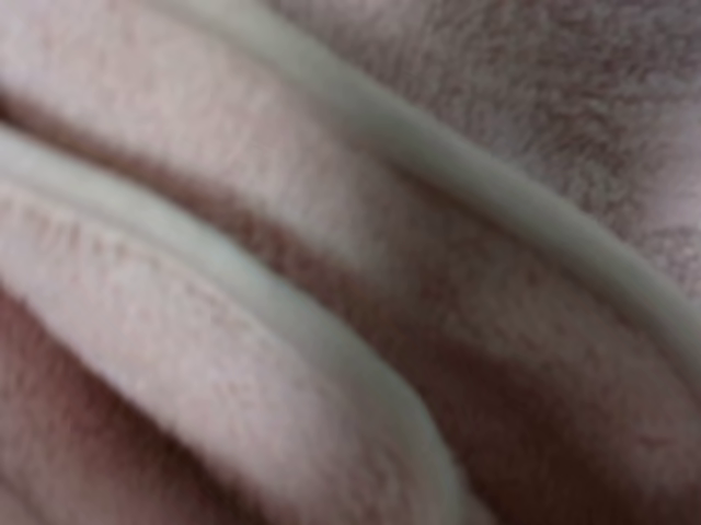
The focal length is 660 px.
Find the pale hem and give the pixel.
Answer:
(460, 164)

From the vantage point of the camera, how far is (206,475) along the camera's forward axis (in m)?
0.100

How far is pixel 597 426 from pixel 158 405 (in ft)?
0.220

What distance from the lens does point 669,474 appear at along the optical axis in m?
0.090

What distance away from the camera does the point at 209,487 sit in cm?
10.1

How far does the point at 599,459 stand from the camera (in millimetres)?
104

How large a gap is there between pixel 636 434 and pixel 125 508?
0.239 ft

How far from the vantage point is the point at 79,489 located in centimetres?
8.8

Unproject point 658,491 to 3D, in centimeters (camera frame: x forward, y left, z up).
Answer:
(9.0, -4.1, -3.0)

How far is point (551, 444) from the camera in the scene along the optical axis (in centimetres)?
10.3

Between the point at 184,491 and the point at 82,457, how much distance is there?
16 mm

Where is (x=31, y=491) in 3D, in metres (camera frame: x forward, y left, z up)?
(0.090, 0.044, -0.030)

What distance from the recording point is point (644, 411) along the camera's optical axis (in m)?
0.099

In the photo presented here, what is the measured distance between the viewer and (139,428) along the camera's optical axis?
0.338ft
